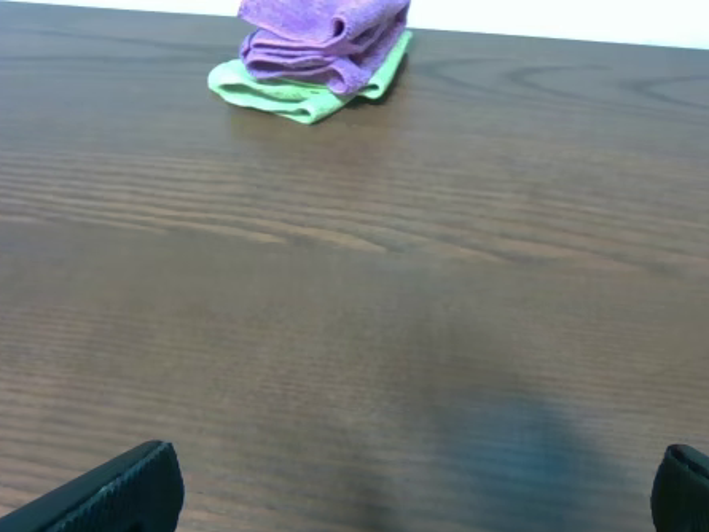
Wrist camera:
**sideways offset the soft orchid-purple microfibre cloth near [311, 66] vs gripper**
Left: 7.9 centimeters

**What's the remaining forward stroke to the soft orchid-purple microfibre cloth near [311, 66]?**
36.3 centimeters

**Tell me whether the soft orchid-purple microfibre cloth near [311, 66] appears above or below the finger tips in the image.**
Above

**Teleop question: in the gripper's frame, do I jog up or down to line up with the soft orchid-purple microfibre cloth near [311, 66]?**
Up

